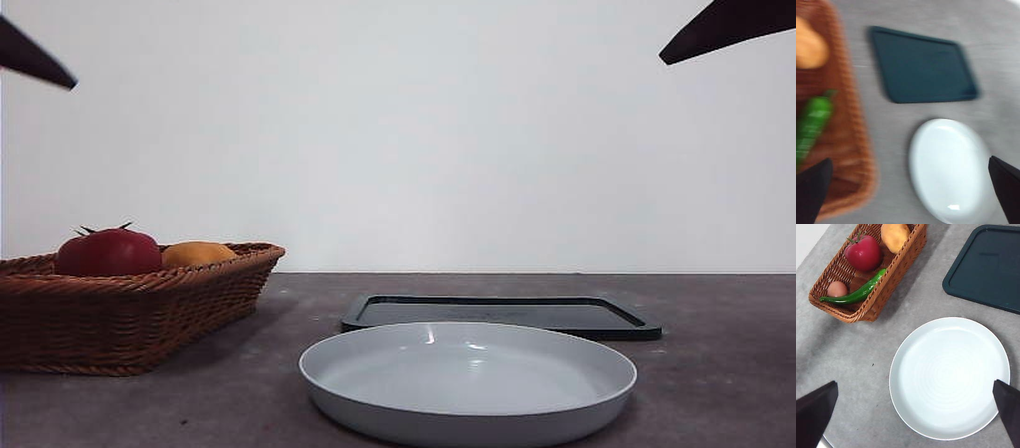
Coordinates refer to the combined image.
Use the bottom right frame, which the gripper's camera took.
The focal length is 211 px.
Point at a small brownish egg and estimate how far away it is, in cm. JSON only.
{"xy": [837, 288], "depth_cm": 47.7}
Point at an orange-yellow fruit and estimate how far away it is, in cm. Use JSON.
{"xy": [895, 235], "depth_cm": 43.5}
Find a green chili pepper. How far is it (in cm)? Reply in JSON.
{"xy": [857, 294], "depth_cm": 45.3}
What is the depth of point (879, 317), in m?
0.45
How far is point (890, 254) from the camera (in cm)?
50.7
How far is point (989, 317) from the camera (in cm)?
34.1
